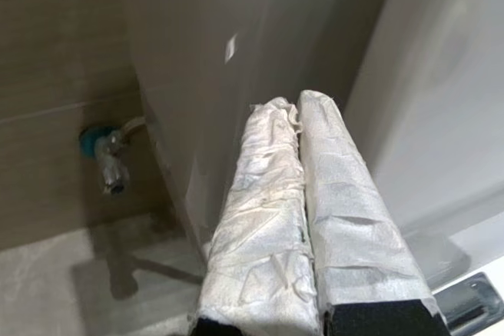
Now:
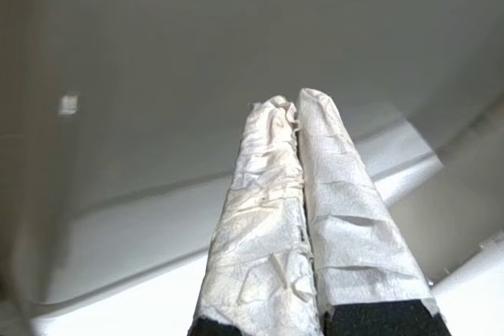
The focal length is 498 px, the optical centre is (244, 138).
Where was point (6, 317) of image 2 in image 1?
[180, 253]
